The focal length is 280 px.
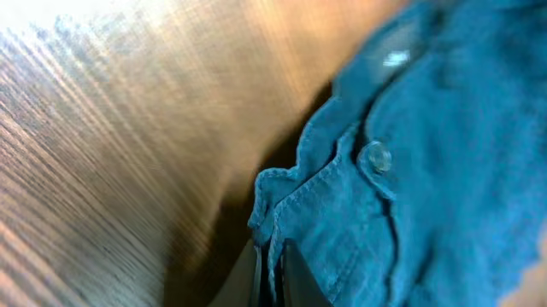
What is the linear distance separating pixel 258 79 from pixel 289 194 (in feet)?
0.191

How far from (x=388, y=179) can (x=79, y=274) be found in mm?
168

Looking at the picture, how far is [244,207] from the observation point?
0.476ft

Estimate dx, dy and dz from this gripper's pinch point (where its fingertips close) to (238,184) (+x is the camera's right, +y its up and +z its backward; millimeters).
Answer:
(-17, 18, -46)

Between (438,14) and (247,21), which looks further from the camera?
(438,14)

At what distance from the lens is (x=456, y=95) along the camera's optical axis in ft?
0.622

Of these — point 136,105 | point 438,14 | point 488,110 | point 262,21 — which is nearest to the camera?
point 136,105

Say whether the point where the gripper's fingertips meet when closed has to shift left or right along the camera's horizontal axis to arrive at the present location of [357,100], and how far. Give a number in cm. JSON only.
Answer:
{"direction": "right", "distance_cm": 4.9}

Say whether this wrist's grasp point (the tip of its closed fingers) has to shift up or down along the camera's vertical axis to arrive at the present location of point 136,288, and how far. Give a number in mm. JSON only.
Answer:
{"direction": "down", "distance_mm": 27}

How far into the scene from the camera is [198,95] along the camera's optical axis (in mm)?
121

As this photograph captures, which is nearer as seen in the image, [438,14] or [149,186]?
[149,186]

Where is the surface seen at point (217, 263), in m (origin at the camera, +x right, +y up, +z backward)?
(-0.029, -0.057, -0.144)

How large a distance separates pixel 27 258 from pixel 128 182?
0.043 m

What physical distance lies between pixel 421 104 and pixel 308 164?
0.298 ft

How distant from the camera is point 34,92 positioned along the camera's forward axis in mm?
93

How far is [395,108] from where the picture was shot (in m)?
0.167

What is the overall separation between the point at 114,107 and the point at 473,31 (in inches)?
8.69

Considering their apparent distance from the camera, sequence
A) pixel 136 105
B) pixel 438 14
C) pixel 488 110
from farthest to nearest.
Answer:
pixel 488 110 > pixel 438 14 > pixel 136 105

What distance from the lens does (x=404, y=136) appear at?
0.174m

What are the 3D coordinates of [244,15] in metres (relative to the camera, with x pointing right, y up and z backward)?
(-0.013, 0.063, -0.125)

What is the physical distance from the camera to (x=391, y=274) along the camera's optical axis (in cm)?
19.0

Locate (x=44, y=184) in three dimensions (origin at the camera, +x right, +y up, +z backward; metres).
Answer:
(-0.083, -0.011, -0.099)

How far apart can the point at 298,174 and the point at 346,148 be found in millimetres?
35

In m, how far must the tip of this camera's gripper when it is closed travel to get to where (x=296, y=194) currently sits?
0.046

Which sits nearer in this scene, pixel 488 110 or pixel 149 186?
pixel 149 186

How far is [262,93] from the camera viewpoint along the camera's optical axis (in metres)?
0.138

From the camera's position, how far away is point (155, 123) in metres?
0.114
